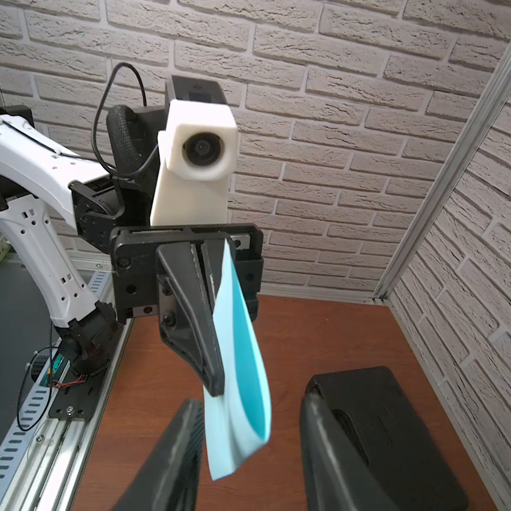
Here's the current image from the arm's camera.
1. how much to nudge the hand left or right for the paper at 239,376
0.7 cm to the left
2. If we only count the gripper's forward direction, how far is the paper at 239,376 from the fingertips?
2.0 cm
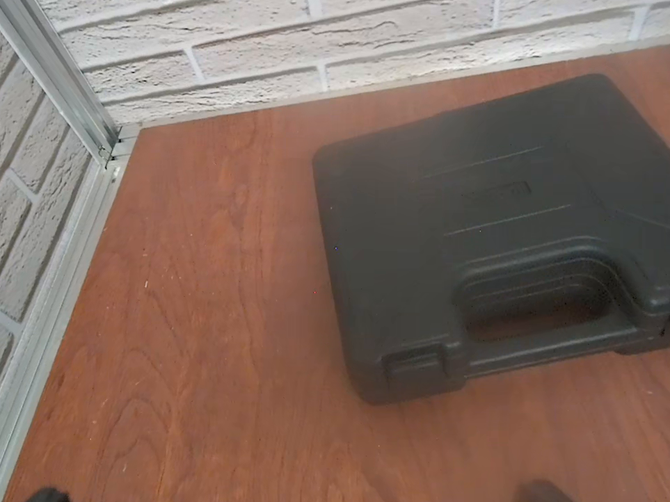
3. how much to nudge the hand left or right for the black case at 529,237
14.1 cm to the right
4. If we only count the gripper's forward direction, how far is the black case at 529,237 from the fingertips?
19.2 cm
